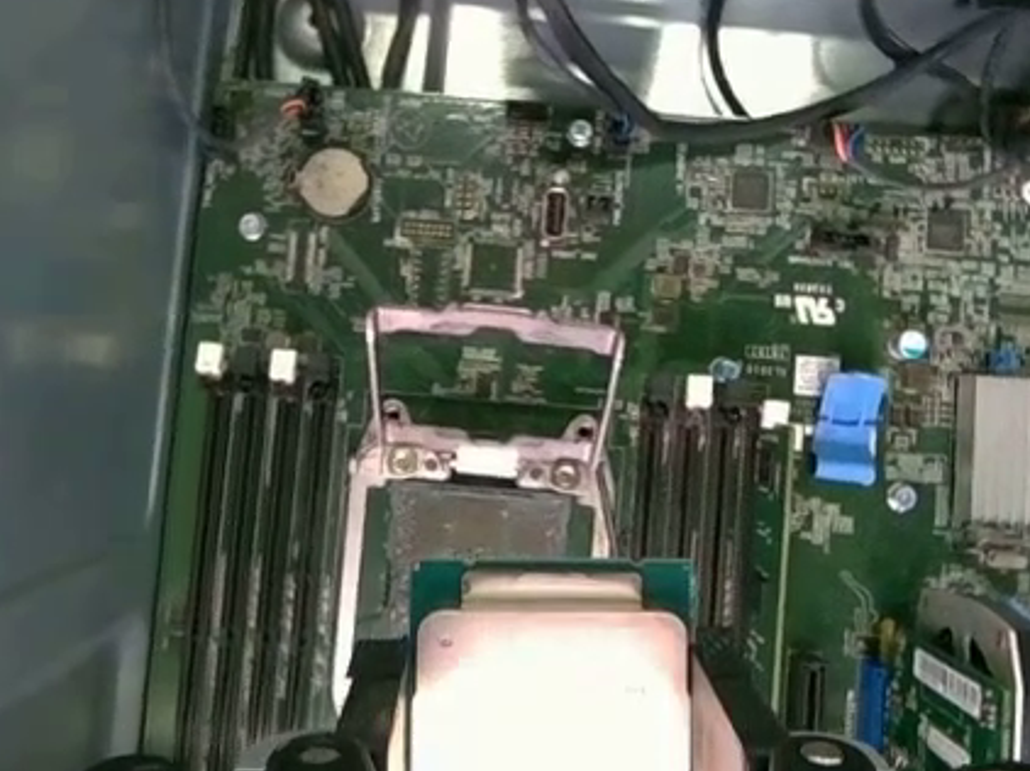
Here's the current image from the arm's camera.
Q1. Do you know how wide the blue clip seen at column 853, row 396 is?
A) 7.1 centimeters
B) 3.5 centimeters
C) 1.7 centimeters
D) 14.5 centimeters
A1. C

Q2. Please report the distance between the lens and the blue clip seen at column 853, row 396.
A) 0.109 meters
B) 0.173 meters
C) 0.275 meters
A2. C

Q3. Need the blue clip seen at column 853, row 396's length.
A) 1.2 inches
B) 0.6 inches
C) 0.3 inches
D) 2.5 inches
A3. A

